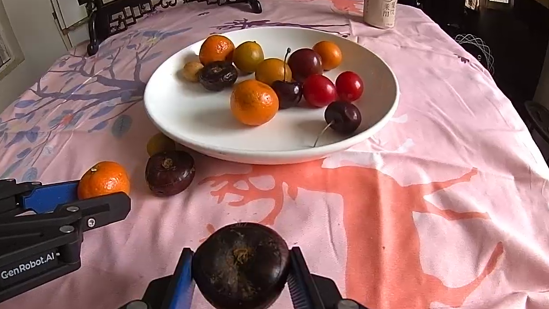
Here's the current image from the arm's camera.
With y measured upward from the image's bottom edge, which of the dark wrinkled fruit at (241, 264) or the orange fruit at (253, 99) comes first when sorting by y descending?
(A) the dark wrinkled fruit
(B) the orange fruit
B

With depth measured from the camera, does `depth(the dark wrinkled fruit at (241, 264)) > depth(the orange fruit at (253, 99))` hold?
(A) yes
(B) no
B

